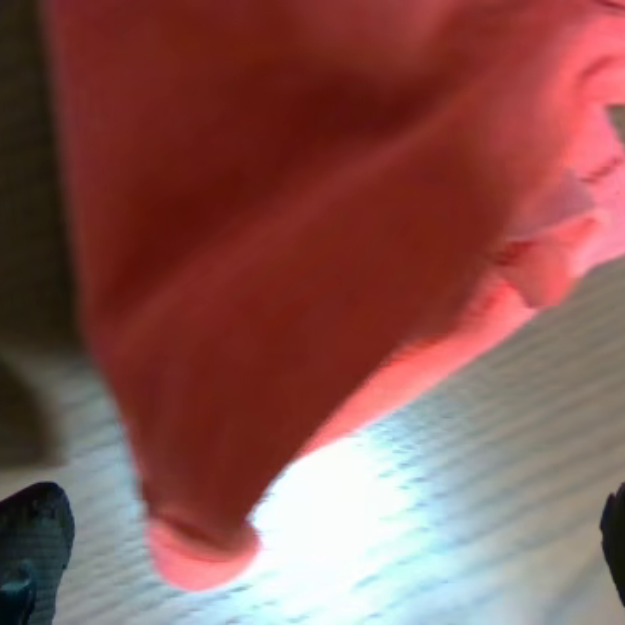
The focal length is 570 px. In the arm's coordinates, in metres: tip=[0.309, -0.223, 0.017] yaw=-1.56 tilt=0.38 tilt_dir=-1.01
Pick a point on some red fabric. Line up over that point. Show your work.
Red fabric: at (355, 183)
Going straight down, the gripper lands at: (293, 437)
Offset right in the picture ~ 0.004 m
Offset up in the picture ~ 0.054 m
Picture right, in the arm's axes = (cos(yaw), sin(yaw)) = (cos(-1.56), sin(-1.56)) = (0.011, -1.000)
Picture up, in the arm's axes = (-sin(yaw), cos(yaw)) = (1.000, 0.011)
Move = offset right * picture right + offset up * picture up = 0.004 * (0.011, -1.000) + 0.054 * (1.000, 0.011) = (0.054, -0.003) m
Goal = tip + move = (0.309, -0.223) + (0.054, -0.003) = (0.363, -0.226) m
Length of the move = sqrt(0.054**2 + (-0.003)**2) = 0.054 m
Lined up already (within 0.02 m)? 0.054 >= 0.02, so no
